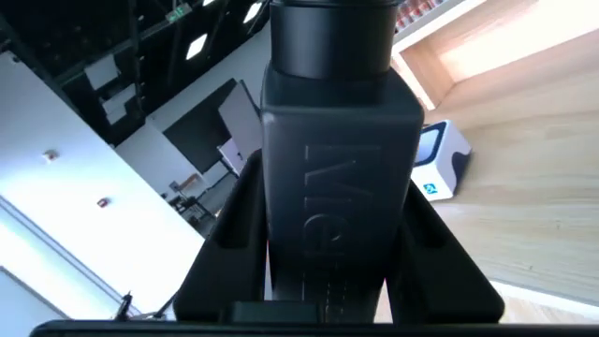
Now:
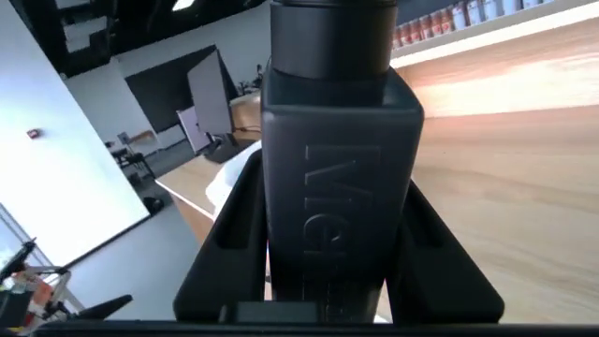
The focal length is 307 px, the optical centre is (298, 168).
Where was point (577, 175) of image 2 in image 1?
out of view
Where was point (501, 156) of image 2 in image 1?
[552, 94]
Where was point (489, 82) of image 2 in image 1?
[516, 26]
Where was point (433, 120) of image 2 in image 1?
[468, 81]
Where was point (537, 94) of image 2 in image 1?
[575, 19]
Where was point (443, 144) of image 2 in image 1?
[485, 101]
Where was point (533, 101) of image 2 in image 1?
[573, 28]
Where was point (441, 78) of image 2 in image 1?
[463, 38]
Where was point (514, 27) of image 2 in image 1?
out of view
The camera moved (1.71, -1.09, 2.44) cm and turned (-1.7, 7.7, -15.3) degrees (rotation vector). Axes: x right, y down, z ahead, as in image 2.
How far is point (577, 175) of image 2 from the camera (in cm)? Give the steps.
Match in image 1: out of view, so can't triangulate
Depth by eye ≈ 35.6 cm
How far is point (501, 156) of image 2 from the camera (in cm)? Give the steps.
Match in image 1: (552, 94)
Lens distortion: small
Without the rotation = (552, 94) rotated by (1.7, -7.7, 15.3) degrees = (501, 150)
Parallax in y = 150 - 156 = -6 px, too small to triangulate
Depth by eye ≈ 45.5 cm
